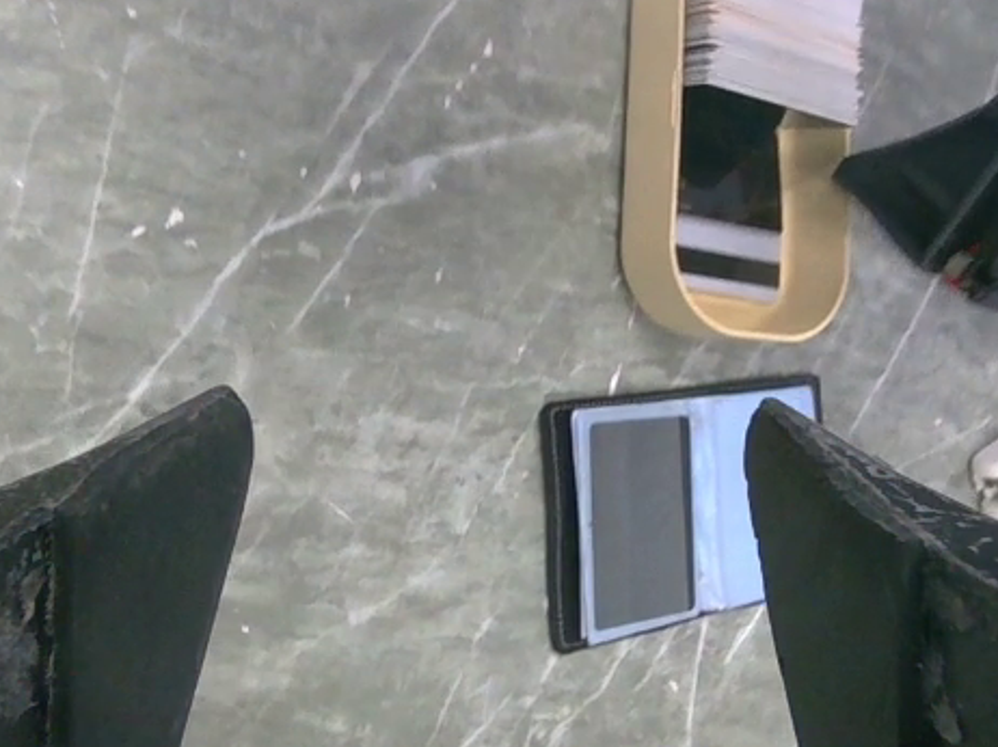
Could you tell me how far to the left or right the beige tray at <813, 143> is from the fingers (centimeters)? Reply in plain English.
The left/right displacement of the beige tray at <813, 143> relative to the tool tip is 13.5 cm right.
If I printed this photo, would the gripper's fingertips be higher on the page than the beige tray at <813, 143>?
No.
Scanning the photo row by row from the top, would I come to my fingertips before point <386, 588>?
Yes.
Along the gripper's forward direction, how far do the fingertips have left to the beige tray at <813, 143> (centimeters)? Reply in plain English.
Along the gripper's pointing direction, the beige tray at <813, 143> lies ahead of the fingertips by 25.4 cm.
